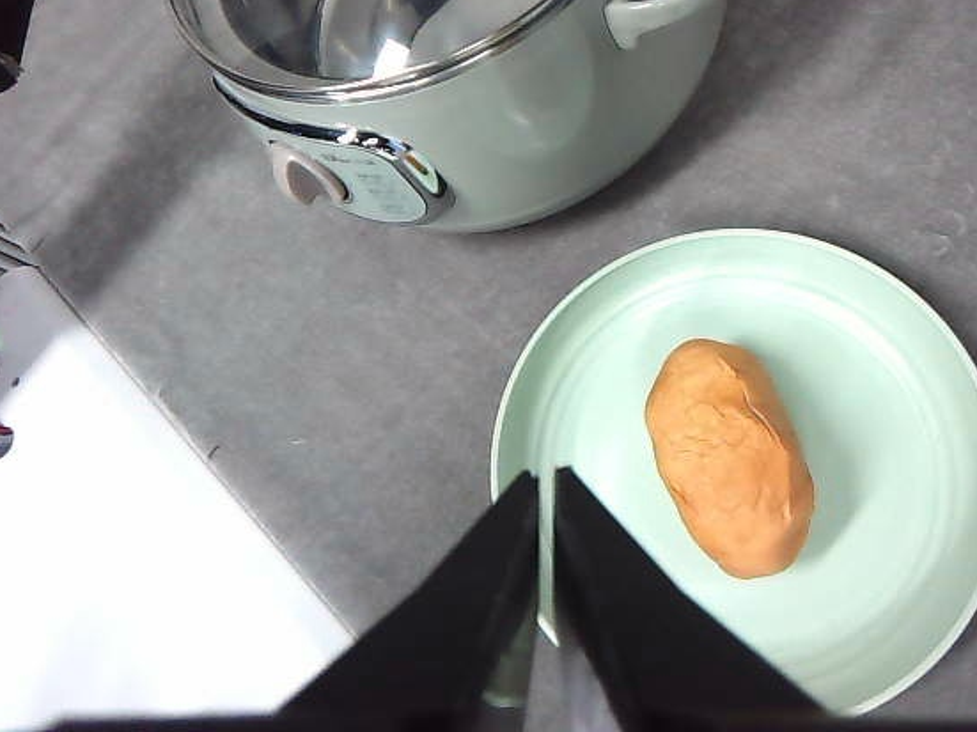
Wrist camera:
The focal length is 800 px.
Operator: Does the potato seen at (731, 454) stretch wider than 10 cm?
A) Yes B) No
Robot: B
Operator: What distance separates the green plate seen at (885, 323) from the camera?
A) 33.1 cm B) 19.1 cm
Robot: A
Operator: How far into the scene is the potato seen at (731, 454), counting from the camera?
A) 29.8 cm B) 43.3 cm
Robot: A
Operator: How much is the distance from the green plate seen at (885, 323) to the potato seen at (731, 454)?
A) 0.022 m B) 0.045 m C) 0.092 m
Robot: C
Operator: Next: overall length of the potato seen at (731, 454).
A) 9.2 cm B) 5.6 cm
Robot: A
